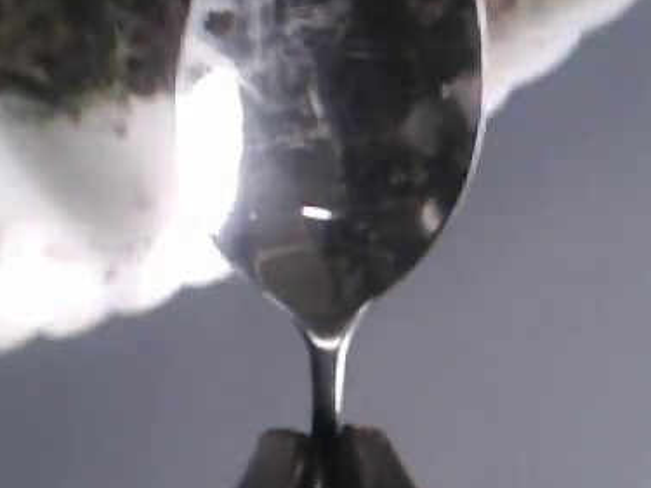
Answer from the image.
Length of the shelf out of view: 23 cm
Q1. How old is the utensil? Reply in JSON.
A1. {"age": null, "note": "can't tell from the photo"}

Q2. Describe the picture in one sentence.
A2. A gripper holds a shiny metal spoon by its handle in front of a white, wavy-edged container with dark, soil-like material in it, against a plain grey surface.

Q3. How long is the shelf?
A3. The shelf is 23 cm long.

Q4. Looking at this photo, is the surface at (306, 276) farther from the camera than the surface at (403, 367)?
A4. No

Q5. Which one's further back, the surface at (299, 174) or the surface at (422, 370)?
A5. The surface at (422, 370)

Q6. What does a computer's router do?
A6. Directs traffic between networks

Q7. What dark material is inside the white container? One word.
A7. Soil

Q8. Given 6 cm, is the silver spoon near (332, 106) nearer the camera than that?
A8. No

